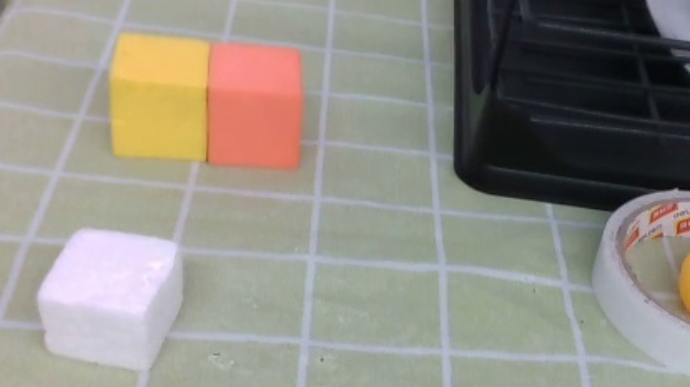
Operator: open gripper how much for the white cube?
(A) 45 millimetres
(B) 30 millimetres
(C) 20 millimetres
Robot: A
